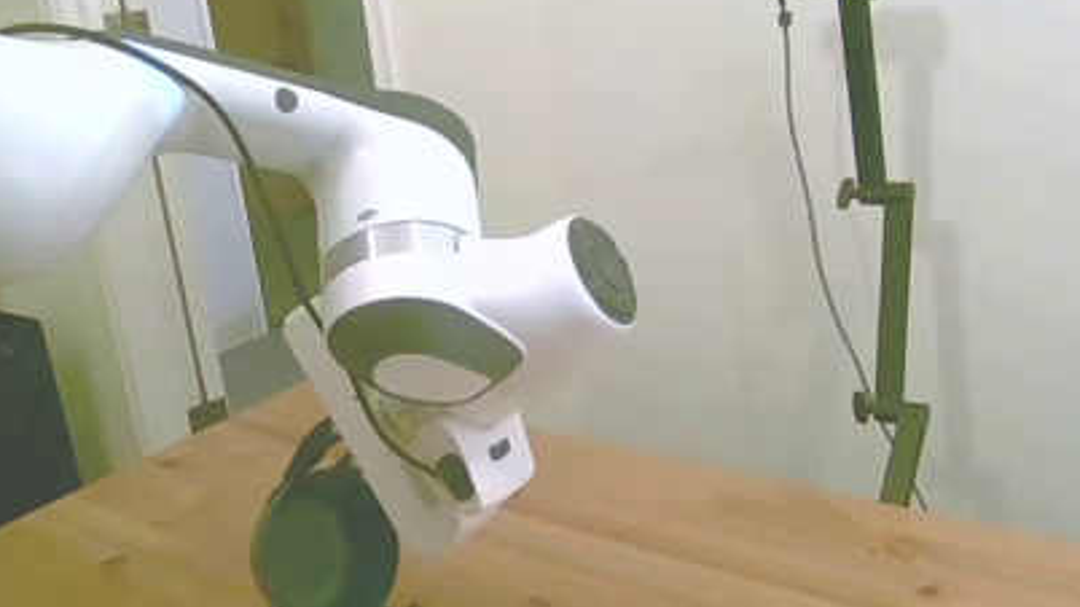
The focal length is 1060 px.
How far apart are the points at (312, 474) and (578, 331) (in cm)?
29.0
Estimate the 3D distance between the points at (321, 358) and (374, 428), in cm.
6.3
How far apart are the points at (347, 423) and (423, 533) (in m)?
0.091
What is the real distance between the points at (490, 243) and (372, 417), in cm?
20.1
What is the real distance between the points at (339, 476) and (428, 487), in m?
0.088
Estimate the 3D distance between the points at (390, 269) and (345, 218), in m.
0.049
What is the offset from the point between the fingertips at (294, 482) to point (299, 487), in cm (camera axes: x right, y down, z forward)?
0.7, 0.0, -2.1
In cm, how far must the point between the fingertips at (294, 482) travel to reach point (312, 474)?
4.1
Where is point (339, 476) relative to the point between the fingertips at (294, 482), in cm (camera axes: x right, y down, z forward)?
4.1, -1.4, -5.1
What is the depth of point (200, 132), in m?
0.563
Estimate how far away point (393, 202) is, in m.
0.578
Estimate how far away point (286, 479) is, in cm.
80.7
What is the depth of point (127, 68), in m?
0.493
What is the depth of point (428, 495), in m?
0.713
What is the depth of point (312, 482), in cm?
78.9
